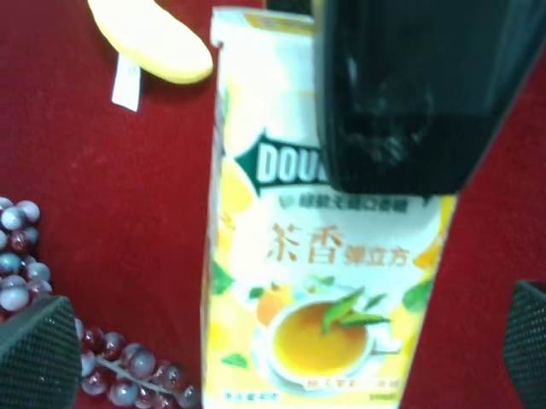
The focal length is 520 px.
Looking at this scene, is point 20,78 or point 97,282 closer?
point 97,282

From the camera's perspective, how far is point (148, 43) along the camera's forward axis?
1.253 feet

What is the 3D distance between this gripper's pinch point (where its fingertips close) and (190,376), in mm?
285

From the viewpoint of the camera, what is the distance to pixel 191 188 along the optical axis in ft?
1.30

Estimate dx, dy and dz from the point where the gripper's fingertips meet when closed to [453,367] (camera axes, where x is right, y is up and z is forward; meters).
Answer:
(0.109, -0.075, 0.213)

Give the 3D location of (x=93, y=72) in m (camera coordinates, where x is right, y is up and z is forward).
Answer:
(-0.150, 0.111, 0.434)

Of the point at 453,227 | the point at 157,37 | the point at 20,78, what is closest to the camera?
the point at 453,227

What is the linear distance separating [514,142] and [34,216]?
361 millimetres

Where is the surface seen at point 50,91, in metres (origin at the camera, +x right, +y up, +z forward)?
(-0.190, 0.097, 0.444)

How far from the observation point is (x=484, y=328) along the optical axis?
0.33 meters

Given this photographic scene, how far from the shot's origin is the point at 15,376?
94 millimetres

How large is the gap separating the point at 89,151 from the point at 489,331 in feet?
1.07

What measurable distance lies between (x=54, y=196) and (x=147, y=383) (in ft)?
0.57

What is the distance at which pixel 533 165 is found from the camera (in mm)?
334

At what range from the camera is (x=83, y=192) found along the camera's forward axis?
1.390ft

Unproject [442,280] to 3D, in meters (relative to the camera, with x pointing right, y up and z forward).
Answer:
(0.109, -0.049, 0.341)

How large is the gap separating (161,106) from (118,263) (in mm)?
128

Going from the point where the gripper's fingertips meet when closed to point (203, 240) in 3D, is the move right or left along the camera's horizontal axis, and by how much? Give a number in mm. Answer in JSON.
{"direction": "left", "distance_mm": 58}

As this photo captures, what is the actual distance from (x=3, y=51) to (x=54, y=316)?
0.43 m

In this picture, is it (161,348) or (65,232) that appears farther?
(65,232)

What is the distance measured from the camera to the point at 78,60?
43.9 centimetres

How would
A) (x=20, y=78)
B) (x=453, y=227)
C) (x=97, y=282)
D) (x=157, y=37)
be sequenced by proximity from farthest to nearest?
(x=20, y=78) > (x=97, y=282) > (x=157, y=37) > (x=453, y=227)

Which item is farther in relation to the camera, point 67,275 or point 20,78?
point 20,78

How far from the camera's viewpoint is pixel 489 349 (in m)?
0.33

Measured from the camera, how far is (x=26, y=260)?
400 millimetres

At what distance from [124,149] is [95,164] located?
2.7 cm

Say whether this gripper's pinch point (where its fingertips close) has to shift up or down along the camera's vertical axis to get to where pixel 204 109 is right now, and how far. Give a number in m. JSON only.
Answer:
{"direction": "up", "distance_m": 0.102}
